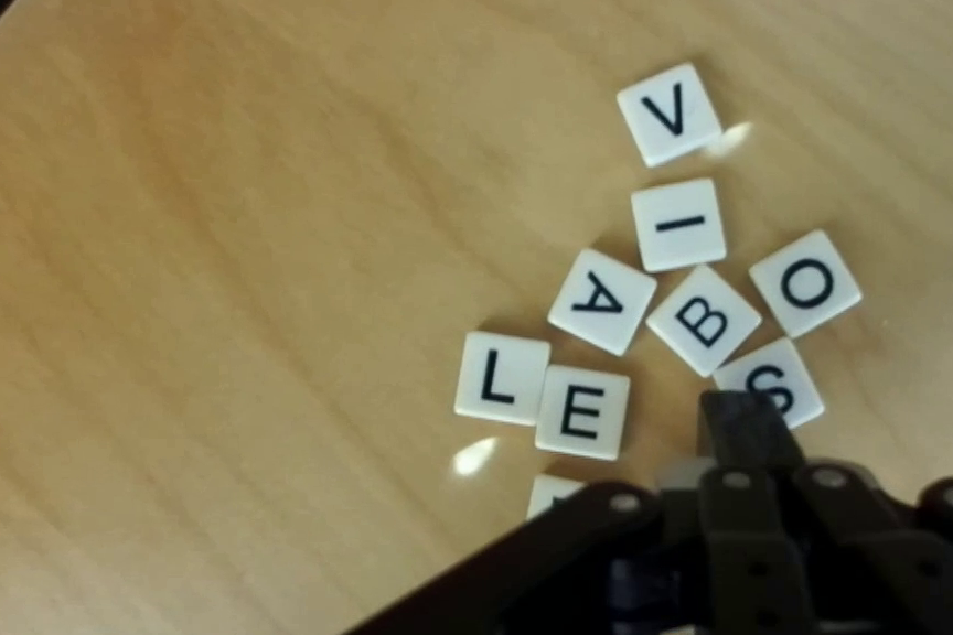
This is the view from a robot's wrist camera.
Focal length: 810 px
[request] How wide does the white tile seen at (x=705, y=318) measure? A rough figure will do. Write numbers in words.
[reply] two centimetres
